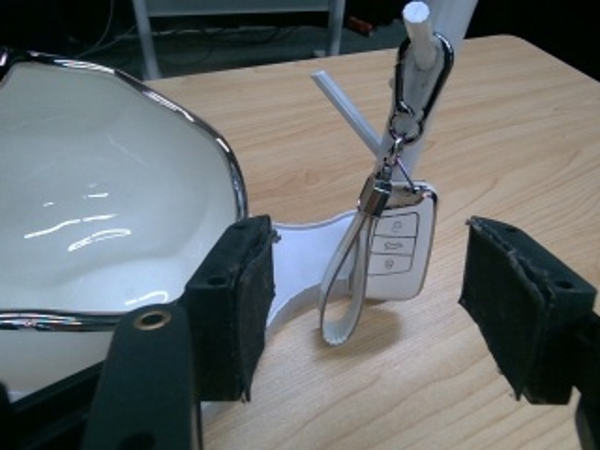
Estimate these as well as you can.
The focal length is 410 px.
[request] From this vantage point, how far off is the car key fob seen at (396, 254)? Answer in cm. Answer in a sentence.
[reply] The car key fob seen at (396, 254) lies at roughly 20.3cm from the camera.
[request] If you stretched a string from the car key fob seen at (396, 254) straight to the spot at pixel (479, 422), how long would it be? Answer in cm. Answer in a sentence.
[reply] As the crow flies, the car key fob seen at (396, 254) to the spot at pixel (479, 422) is 9.3cm.
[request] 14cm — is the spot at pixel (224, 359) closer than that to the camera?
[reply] Yes
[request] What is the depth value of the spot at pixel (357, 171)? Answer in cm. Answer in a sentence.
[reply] The spot at pixel (357, 171) lies at roughly 32.2cm from the camera.
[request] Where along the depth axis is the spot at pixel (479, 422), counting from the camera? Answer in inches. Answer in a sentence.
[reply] The range from the camera to the spot at pixel (479, 422) is 7.7in.
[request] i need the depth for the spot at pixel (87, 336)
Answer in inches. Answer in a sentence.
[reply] The depth of the spot at pixel (87, 336) is 5.2in.
